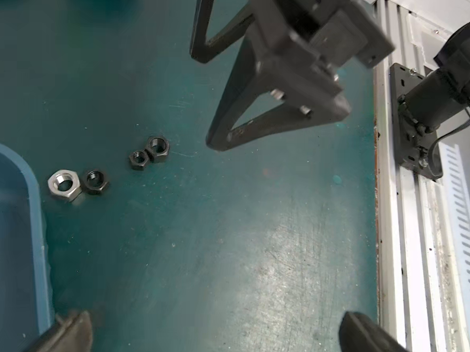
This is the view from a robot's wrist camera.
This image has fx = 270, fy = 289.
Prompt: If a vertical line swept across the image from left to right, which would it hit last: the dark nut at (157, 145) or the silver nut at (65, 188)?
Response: the dark nut

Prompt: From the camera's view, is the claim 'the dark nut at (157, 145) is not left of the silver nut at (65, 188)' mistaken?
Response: no

